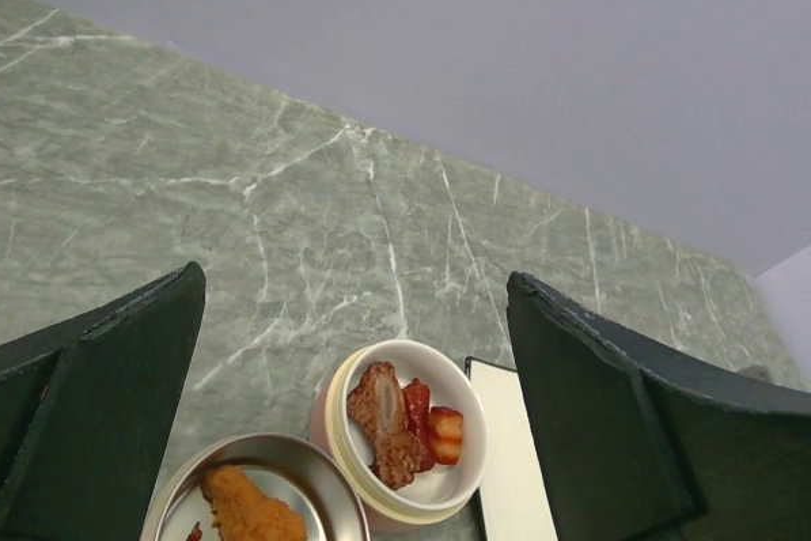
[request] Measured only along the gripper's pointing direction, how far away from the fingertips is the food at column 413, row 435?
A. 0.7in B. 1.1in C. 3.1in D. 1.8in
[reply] B.
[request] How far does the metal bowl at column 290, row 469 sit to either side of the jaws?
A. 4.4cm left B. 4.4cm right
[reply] A.
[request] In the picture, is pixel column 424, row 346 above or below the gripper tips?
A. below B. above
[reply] A.
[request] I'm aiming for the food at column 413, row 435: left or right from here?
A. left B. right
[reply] B.
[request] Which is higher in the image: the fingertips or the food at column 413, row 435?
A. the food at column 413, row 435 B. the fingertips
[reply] B.
